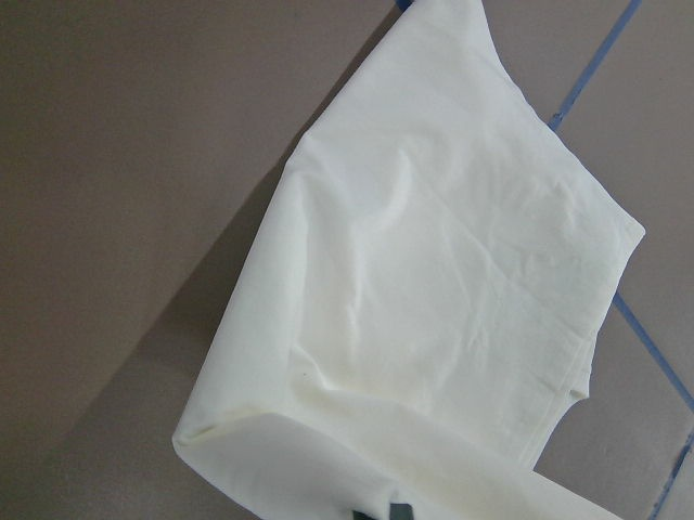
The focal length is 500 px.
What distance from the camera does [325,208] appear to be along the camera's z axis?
0.314 meters

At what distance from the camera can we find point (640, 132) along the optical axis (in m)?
0.467

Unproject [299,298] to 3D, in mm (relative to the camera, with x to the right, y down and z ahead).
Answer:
(-30, 22, 314)

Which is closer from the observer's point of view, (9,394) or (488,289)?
(9,394)

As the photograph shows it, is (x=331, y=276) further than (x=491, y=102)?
No

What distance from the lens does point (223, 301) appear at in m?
0.294

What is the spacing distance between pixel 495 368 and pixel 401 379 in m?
0.090

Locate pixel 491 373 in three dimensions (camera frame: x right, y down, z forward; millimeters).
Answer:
(114, 87, 399)

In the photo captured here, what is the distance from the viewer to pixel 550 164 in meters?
0.409

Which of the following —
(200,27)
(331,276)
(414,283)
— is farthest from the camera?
(414,283)

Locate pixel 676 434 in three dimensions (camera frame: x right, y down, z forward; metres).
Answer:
(0.358, 0.188, 0.547)

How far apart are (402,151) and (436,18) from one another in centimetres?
9.4

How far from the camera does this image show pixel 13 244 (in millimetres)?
243

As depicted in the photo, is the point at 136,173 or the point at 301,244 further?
the point at 301,244

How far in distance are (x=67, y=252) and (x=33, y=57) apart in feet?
0.310

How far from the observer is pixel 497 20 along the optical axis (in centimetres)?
37.2

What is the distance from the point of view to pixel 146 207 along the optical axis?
0.270 m

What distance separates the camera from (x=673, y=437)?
21.44 inches

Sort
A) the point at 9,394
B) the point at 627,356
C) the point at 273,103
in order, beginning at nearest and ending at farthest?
the point at 9,394, the point at 273,103, the point at 627,356

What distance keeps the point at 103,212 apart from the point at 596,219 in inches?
15.27

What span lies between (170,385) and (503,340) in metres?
0.253

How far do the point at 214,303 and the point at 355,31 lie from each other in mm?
190

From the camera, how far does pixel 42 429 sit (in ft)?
0.838
